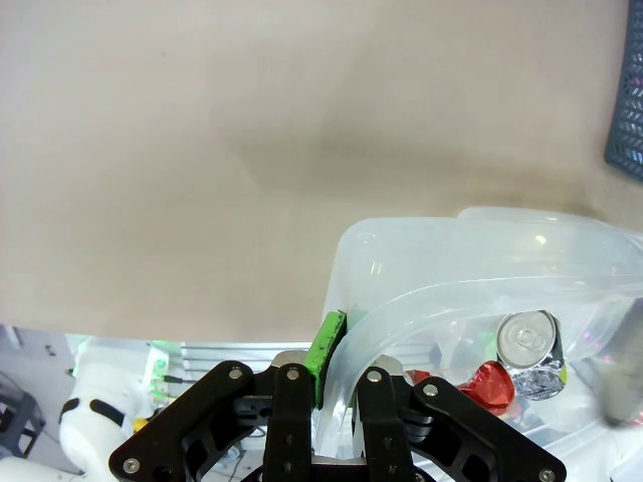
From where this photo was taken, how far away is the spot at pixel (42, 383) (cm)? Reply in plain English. The spot at pixel (42, 383) is at a depth of 147.6 centimeters.
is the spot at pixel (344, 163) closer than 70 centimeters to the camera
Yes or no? Yes
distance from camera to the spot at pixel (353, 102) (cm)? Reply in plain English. The spot at pixel (353, 102) sits 33.1 centimeters from the camera.
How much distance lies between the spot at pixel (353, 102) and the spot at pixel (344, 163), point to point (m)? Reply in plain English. The 3D distance between the spot at pixel (353, 102) and the spot at pixel (344, 163) comes to 0.061 meters.
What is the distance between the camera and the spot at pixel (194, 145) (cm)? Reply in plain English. In this image, the depth of the spot at pixel (194, 145) is roughly 32.7 centimeters.
